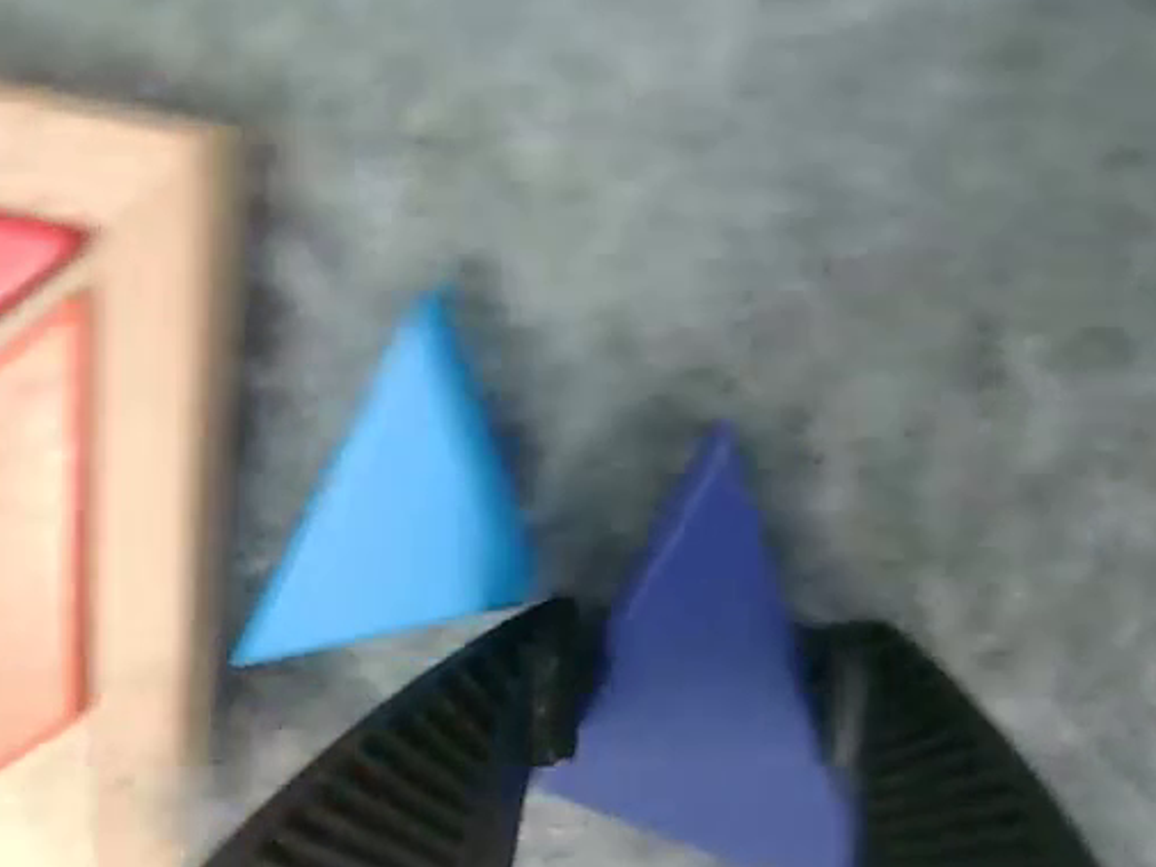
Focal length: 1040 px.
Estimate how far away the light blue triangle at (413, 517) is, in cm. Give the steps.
True size ≈ 2.4 cm
Opposite edges: (326, 473), (532, 578)
Size in the image = √((532 − 326)² + (578 − 473)²) = 231 px
Depth = focal length × true size ÷ size in the image = 1040 × 2.4 ÷ 231 = 10.8 cm
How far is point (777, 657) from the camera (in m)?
0.111
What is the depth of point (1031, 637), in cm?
11.8
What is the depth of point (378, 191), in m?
0.100
